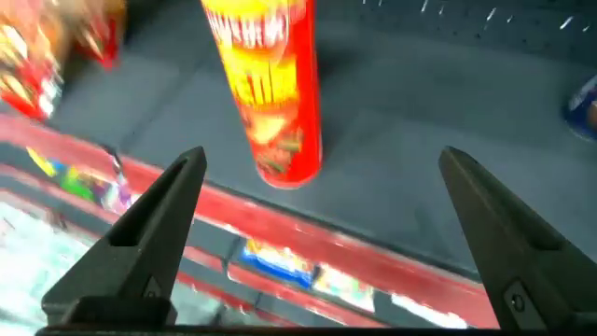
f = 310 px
Q1. Who's closer to the camera, the spot at x=215, y=206 or the spot at x=297, y=91? Answer in a sentence.
A1. Of the spot at x=215, y=206 and the spot at x=297, y=91, the shallower in depth is the spot at x=297, y=91.

Q2. In the actual world, the spot at x=524, y=95 is how far from the spot at x=449, y=111? Answer in a sentence.
A2. The estimated distance from the spot at x=449, y=111 to the spot at x=524, y=95 is 8.7 cm.

Q3. Looking at this photo, what's the depth of the spot at x=296, y=233? Answer in a sentence.
A3. Along the camera's viewing axis, the spot at x=296, y=233 is 27.0 cm out.

